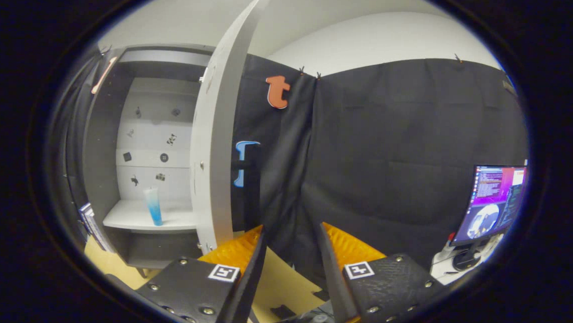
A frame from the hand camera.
How far away does the spot at (338, 86) sit from the point where this was shot (centimetres)? Answer in a sentence.
From the lens, the spot at (338, 86) is about 116 centimetres away.

So is the spot at (274, 105) further from the camera than 50 centimetres, would you say? Return a boolean.
True

Find the distance between the spot at (394, 253) and the camera. I need it in centimetres. Answer in a sentence.
The distance from the camera to the spot at (394, 253) is 67 centimetres.

Could you estimate how far the spot at (350, 51) is from the camera (centimetres)? Answer in a sentence.
The spot at (350, 51) sits 116 centimetres from the camera.

What distance is the spot at (366, 166) from the camera at (centimetres)? Answer in a sentence.
In this image, the depth of the spot at (366, 166) is roughly 93 centimetres.

